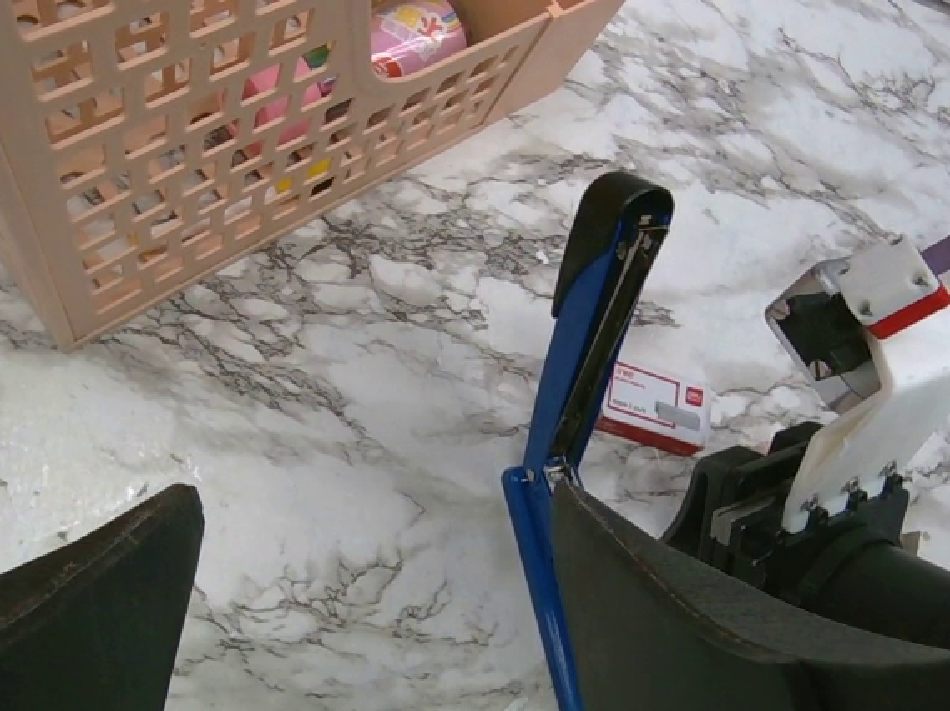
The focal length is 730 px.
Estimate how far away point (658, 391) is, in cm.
38.6
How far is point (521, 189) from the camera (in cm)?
40.9
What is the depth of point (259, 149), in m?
0.27
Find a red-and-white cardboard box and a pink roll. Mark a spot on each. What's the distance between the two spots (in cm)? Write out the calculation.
Red-and-white cardboard box: at (655, 413), depth ≈ 38.2 cm
Pink roll: at (419, 34), depth ≈ 34.9 cm
Offset in the image plane ≈ 22.3 cm
Depth offset = 38.2 − 34.9 = 3.3 cm
Distance = √(offset in the image plane² + depth offset²) = √(22.3² + 3.3²) = 22.5 cm
